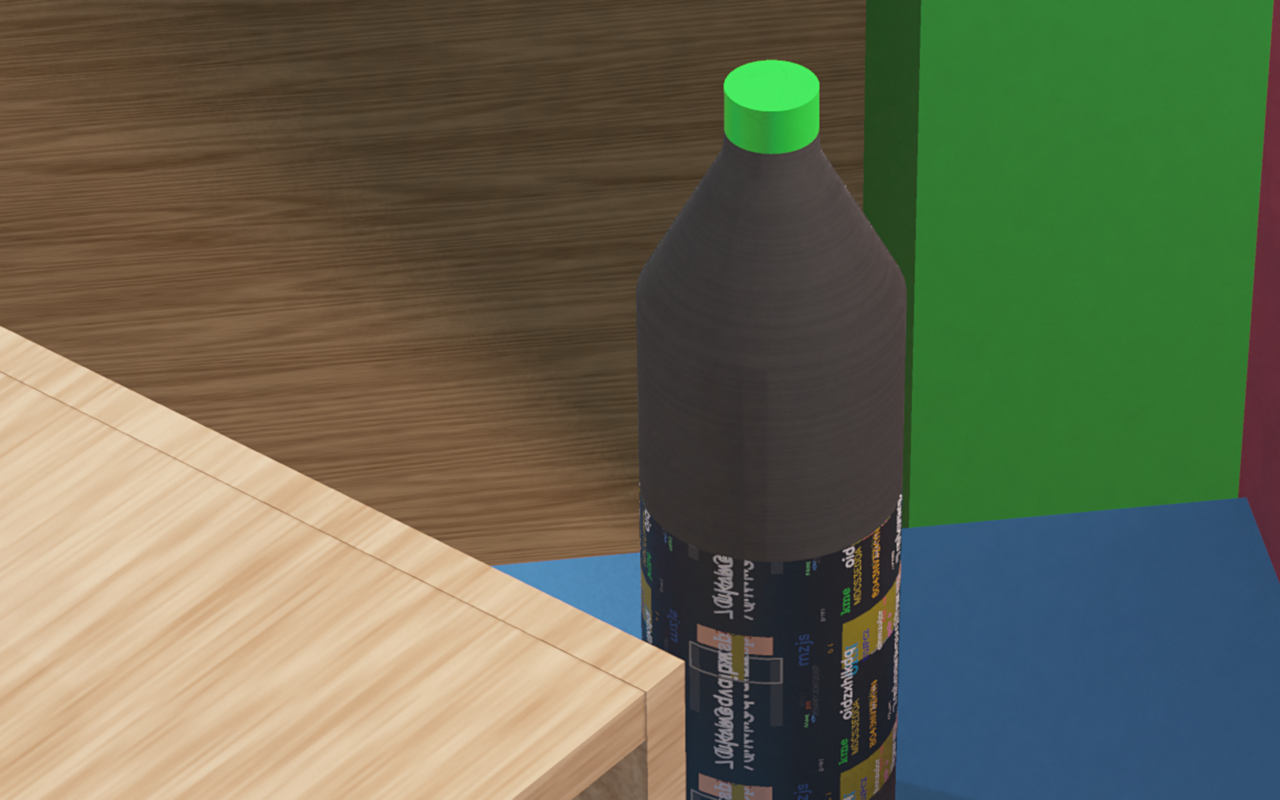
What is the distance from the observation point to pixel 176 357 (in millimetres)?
3333

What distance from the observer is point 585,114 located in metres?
3.57

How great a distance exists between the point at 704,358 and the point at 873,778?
194 mm

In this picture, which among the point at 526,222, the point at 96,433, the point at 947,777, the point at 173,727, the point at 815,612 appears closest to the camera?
the point at 173,727

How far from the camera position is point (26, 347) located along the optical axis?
154.1cm

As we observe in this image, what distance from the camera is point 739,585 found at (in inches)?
64.09

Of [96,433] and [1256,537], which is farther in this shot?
[1256,537]

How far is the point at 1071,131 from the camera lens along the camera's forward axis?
2742 mm

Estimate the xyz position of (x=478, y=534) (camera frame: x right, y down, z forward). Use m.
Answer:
(-0.103, 0.086, 3.170)

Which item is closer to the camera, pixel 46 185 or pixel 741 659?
pixel 741 659

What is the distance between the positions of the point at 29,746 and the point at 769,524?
1.036ft

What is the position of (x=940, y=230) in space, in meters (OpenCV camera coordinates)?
(0.168, -0.095, 2.769)

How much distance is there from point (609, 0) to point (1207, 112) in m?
1.02

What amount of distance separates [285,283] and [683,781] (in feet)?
6.54

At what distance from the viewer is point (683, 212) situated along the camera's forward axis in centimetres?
159.5

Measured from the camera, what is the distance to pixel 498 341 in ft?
10.97

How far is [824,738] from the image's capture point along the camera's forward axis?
1669 millimetres
